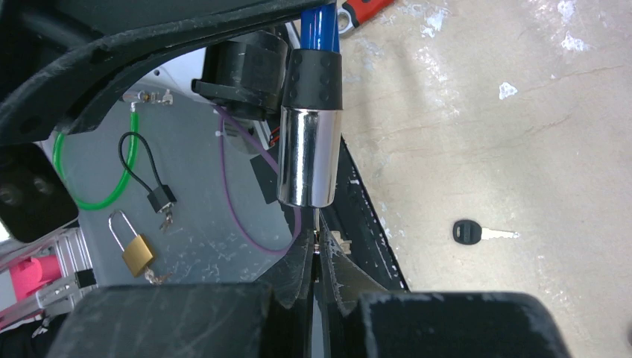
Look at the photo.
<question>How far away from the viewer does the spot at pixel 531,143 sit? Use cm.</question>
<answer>It's roughly 32.6cm from the lens.</answer>
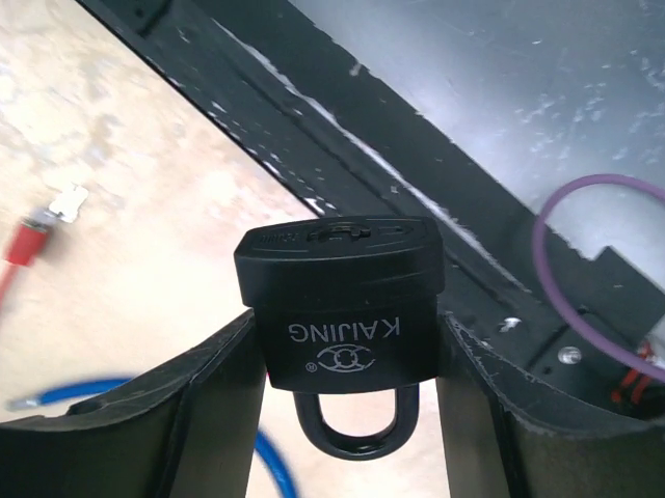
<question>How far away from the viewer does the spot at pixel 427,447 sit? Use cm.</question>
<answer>It's roughly 34.0cm from the lens.</answer>
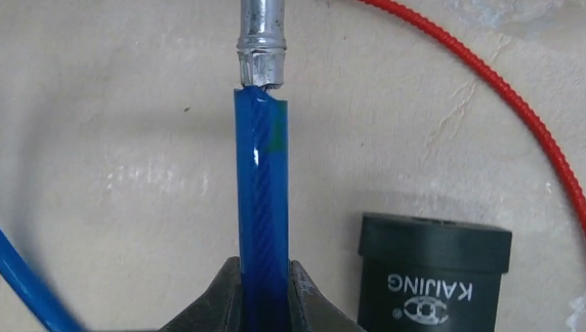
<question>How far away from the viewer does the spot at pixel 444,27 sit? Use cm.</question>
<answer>It's roughly 20.4cm from the lens.</answer>
